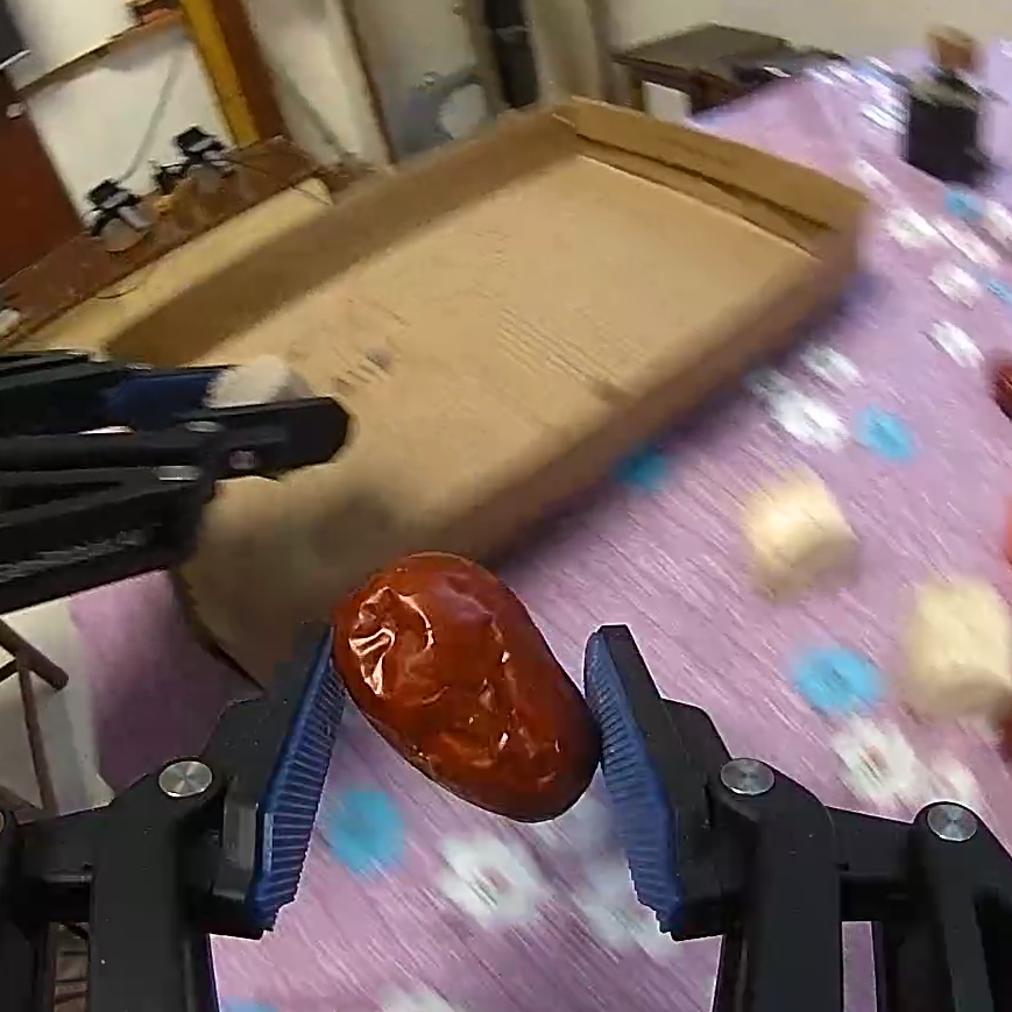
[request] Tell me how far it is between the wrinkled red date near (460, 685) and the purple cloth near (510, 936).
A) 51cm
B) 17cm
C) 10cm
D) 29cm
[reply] C) 10cm
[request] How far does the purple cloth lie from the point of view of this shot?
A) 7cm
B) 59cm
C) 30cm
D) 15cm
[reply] D) 15cm
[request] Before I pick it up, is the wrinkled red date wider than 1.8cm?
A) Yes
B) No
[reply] A) Yes
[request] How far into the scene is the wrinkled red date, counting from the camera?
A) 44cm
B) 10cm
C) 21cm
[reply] B) 10cm
